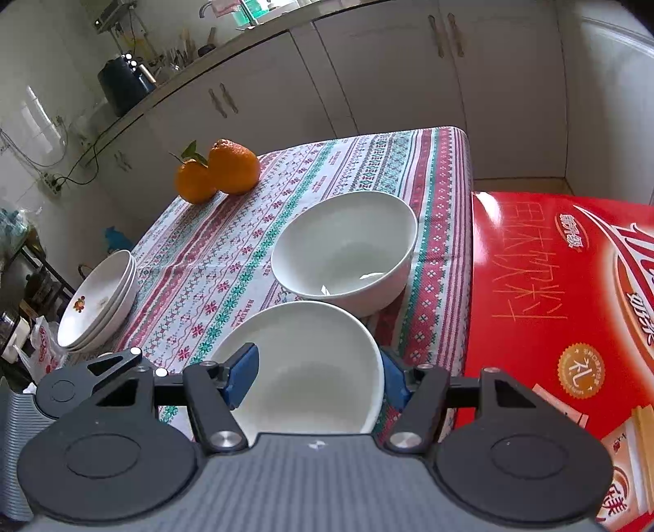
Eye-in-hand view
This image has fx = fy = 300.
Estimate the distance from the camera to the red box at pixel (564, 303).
17.4 centimeters
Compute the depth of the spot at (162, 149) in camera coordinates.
126.9 centimeters
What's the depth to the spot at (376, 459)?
5.1 centimeters
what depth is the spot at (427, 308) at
21.2 centimeters
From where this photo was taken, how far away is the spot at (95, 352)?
34.5 centimeters
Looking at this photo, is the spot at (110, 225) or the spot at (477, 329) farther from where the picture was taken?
the spot at (110, 225)
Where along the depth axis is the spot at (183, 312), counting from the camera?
32.3 centimeters
